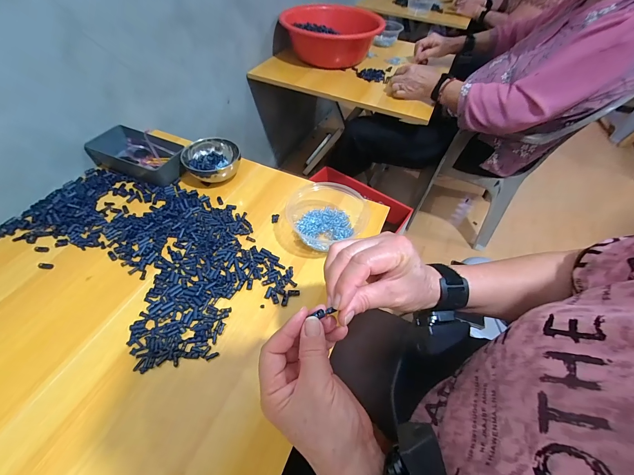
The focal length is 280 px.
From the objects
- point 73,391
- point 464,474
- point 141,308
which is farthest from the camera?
point 141,308

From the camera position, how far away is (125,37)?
56.3 cm

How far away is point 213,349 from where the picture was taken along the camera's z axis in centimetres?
37.5

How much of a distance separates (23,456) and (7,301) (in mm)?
216

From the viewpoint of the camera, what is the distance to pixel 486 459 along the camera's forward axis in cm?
23.0

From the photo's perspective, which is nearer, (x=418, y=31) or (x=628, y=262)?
(x=628, y=262)

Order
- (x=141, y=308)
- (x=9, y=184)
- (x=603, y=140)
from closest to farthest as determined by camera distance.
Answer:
(x=141, y=308), (x=9, y=184), (x=603, y=140)

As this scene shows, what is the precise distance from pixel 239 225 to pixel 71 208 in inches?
11.95

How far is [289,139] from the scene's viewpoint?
1452 mm

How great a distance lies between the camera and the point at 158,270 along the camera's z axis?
44.0 cm

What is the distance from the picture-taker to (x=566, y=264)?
325 mm

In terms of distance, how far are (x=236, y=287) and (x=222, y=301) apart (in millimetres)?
29

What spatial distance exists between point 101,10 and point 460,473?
0.842m

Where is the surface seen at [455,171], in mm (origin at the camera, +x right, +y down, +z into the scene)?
(463, -222, 934)

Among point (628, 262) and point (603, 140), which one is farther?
point (603, 140)

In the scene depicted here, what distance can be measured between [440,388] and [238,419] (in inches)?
10.41

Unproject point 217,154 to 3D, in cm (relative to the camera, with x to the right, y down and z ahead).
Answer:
(-21.0, -17.4, 58.8)

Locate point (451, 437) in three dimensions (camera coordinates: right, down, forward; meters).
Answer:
(0.134, 0.199, 0.278)

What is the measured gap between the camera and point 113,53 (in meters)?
0.550

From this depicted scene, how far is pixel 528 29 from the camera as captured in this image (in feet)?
2.886

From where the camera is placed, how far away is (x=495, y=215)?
3.265 feet

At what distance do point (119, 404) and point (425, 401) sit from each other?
1.263ft

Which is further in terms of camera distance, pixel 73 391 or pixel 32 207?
pixel 32 207
